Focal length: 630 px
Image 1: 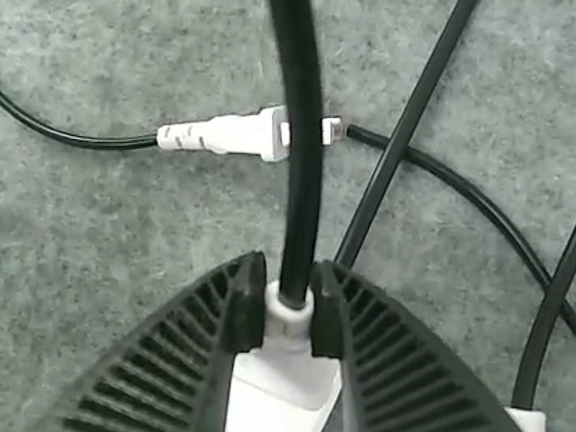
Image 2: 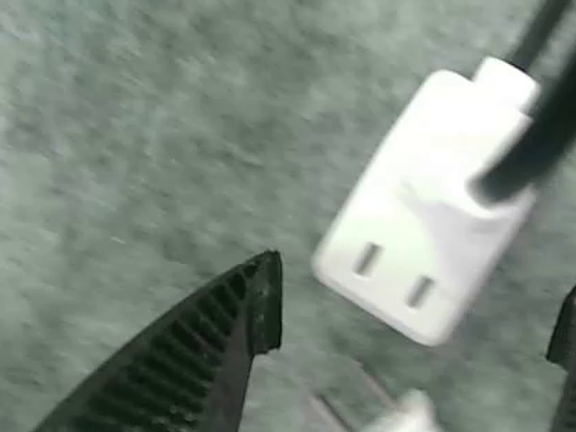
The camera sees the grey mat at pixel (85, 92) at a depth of 15.2 centimetres.
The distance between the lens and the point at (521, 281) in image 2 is 14.6 centimetres.
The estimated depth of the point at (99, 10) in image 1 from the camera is 20.8 centimetres.
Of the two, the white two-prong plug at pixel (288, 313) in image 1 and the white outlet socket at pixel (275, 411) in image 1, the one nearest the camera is the white two-prong plug.
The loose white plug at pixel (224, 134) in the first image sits 17.9 centimetres from the camera.
